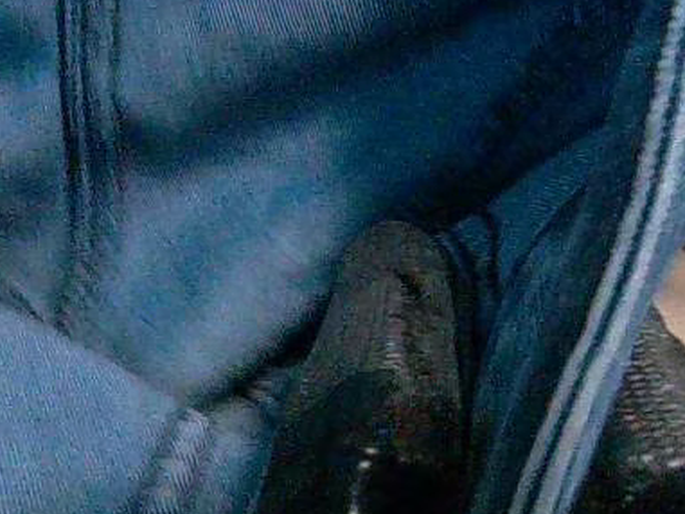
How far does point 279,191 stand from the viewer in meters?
0.103

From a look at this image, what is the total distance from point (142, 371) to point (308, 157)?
40mm

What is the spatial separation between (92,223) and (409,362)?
0.060 meters

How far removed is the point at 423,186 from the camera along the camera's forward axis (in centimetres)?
10.2

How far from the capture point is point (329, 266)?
10.4 cm

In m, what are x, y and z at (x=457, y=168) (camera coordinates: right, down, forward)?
(0.016, -0.013, 0.100)

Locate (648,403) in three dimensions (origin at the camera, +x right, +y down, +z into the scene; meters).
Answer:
(0.027, 0.013, 0.062)

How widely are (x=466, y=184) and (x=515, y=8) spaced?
0.025 meters

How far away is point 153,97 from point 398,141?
3.3cm

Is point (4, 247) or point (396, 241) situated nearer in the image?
point (396, 241)

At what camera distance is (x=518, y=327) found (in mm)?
65

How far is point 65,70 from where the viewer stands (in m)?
0.096

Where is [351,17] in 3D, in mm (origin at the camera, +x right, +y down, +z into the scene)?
(1, -31, 91)

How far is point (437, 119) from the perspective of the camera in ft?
0.323

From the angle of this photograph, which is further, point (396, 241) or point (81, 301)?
point (81, 301)

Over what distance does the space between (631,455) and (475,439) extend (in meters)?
0.013

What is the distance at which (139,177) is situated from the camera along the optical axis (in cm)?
10.4

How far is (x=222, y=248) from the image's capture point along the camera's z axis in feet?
0.343

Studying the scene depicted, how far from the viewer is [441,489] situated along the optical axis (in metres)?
0.060
